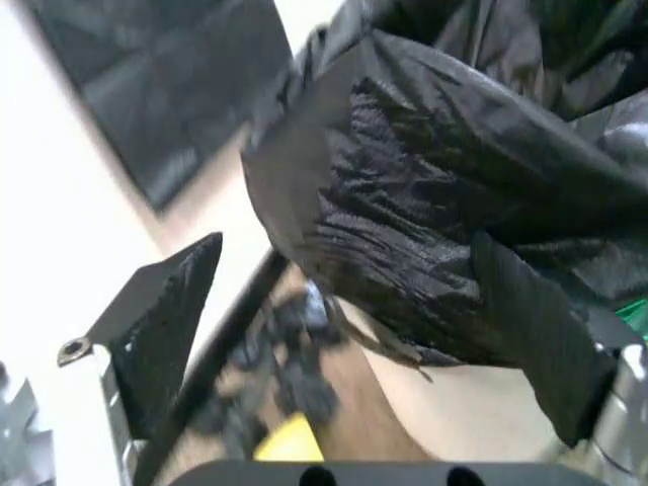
Operator: Estimate the distance between the camera and the point at x=73, y=302. I need it in inches. Leave out the unit.
Robot: 13.3
Operator: Give the depth of the point at x=135, y=88 relative to the camera. I need it in inches. Leave out the unit.
Robot: 13.9
Operator: Camera-to-point at x=105, y=158 range in inches? Leave out the unit.
Robot: 14.1
Operator: distance from camera to the point at x=87, y=241 in inches? Leave out the unit.
Robot: 13.7
Operator: Not the pixel distance, the real one: how far is the point at x=85, y=48 from the point at x=87, y=241 in inches? Leave out the unit.
Robot: 5.7
Operator: Give me the depth of the point at x=83, y=187. I need it in inches. Leave out the unit.
Robot: 13.5
